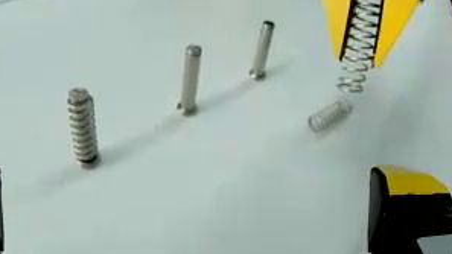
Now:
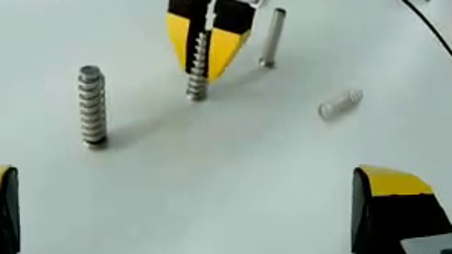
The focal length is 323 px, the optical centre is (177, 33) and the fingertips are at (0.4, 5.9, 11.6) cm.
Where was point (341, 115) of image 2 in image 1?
[332, 125]
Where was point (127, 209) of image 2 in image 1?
[119, 224]
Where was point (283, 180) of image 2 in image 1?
[275, 192]
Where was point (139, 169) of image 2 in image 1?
[132, 184]
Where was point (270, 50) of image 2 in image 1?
[260, 62]
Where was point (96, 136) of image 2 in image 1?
[88, 154]
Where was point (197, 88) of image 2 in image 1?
[188, 103]
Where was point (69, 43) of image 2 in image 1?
[61, 59]
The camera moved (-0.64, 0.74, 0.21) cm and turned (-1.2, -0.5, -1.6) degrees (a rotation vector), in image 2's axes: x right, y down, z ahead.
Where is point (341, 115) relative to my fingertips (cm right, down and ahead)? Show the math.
Match in image 1: (332, 125)
Lens distortion: too large to triangulate
Depth ~ 24.7 cm
Right of the camera ~ 14.2 cm
Down from the camera ~ 7.1 cm
Offset = (right, down, depth) - fingertips = (14.2, 7.1, 24.7) - (0.4, 5.9, 11.6) = (13.8, 1.2, 13.1) cm
If I closed now, would that point be between the fingertips? no
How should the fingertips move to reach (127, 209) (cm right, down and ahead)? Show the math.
Match in image 1: (119, 224)
Lens distortion: too large to triangulate
Depth ~ 15.9 cm
Right of the camera ~ -2.8 cm
Down from the camera ~ 9.8 cm
Offset = (right, down, depth) - fingertips = (-2.8, 9.8, 15.9) - (0.4, 5.9, 11.6) = (-3.2, 3.9, 4.3) cm
If I closed now, would that point be between the fingertips? no
